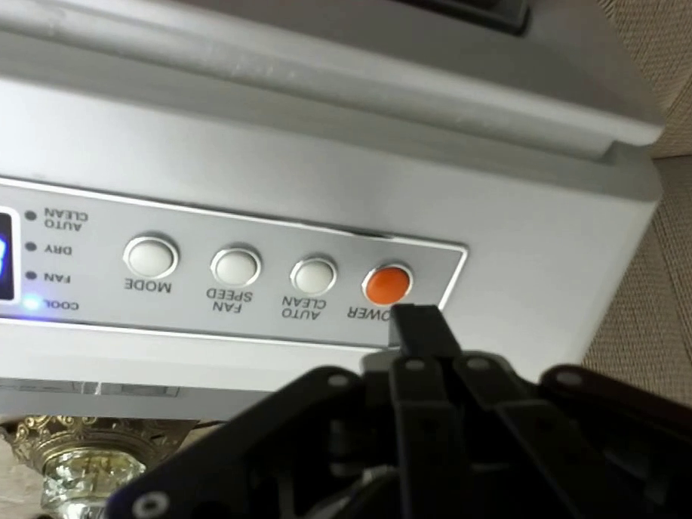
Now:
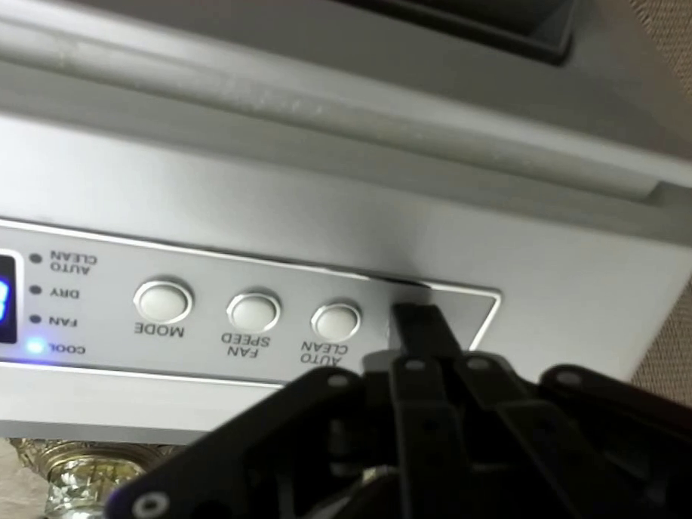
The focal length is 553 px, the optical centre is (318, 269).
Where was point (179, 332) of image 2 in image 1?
[167, 288]
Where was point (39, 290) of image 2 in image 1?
[34, 247]
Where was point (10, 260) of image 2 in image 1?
[7, 217]
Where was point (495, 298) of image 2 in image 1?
[462, 252]
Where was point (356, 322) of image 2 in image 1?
[332, 276]
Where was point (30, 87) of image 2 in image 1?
[22, 52]
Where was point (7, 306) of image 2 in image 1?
[5, 262]
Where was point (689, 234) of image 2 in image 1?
[639, 190]
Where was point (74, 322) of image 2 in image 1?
[67, 278]
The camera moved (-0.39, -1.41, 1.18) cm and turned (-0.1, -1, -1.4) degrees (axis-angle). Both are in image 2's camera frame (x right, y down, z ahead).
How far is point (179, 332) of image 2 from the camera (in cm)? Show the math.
Same point in image 1: (167, 288)
Lens distortion: small
Without the rotation = (167, 288) rotated by (0.1, 1, 1.4) degrees = (177, 283)
Parallax in y = 283 - 332 = -49 px
Pixels from centre = 283 - 269 = 14 px
Depth = (focal length × move down - pixels from centre × move ahead) / parallax = (553 × (-1.41) - 14 × 1.18) / (-49) = (-779.73 - 16.52) / (-49) = -796.25 / (-49) = 16.2 cm
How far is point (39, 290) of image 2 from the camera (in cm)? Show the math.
Same point in image 1: (34, 247)
Lens distortion: small
Without the rotation = (34, 247) rotated by (0.1, 1, 1.4) degrees = (47, 239)
Parallax in y = 239 - 290 = -51 px
Pixels from centre = 239 - 269 = -30 px
Depth = (focal length × move down - pixels from centre × move ahead) / parallax = (553 × (-1.41) - (-30) × 1.18) / (-51) = (-779.73 - (-35.4)) / (-51) = -744.33 / (-51) = 14.6 cm
